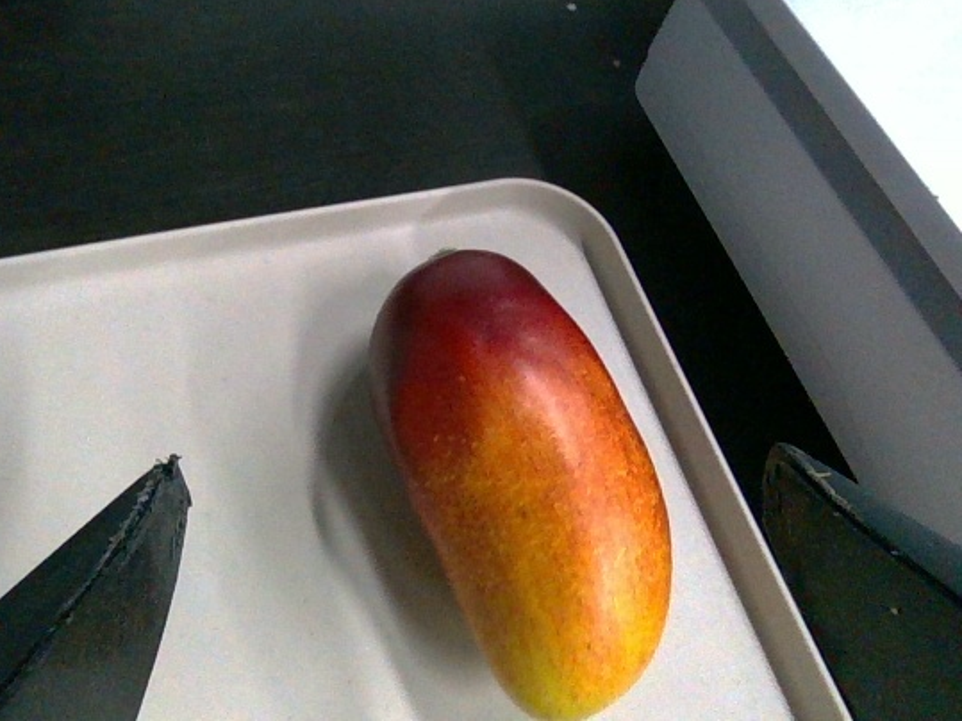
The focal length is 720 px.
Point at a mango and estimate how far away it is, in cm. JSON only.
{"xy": [520, 452], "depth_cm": 15.4}
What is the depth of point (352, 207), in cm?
24.3
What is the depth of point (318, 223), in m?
0.242
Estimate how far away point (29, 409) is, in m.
0.212
